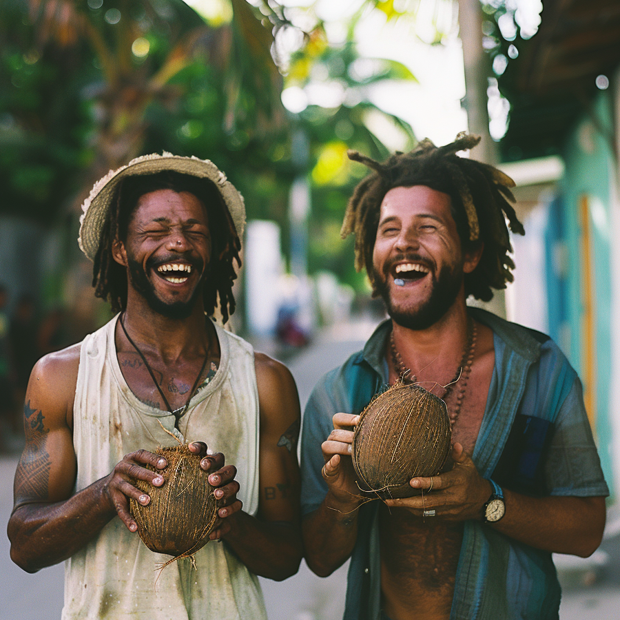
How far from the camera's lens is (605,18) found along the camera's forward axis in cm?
486

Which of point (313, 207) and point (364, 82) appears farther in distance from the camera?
point (313, 207)

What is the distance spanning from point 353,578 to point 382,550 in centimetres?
14

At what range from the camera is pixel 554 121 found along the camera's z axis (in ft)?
24.5

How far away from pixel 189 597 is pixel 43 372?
871 mm

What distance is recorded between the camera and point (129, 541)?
2423mm

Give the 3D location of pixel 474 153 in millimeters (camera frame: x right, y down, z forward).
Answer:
(790, -750, 3596)

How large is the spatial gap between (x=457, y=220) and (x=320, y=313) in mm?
31926

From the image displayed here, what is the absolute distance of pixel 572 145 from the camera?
769cm

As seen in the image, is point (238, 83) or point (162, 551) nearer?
point (162, 551)

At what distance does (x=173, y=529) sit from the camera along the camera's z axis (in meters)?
2.11

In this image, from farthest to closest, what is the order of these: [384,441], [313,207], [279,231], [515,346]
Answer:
[313,207] > [279,231] > [515,346] > [384,441]

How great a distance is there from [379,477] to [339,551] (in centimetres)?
44

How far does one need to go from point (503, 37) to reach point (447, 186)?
357 cm

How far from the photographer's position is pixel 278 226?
26.3 m

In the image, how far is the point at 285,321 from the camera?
21330mm

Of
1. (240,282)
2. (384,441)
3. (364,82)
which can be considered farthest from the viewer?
(364,82)

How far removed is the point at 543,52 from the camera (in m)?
5.17

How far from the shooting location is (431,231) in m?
2.53

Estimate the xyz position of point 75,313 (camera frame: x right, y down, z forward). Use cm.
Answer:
(-329, 5, 1055)

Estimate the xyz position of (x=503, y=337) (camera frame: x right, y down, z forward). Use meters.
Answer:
(0.67, 0.09, 2.60)

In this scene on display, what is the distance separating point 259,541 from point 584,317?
6.20 m

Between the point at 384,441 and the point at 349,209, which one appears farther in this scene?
the point at 349,209
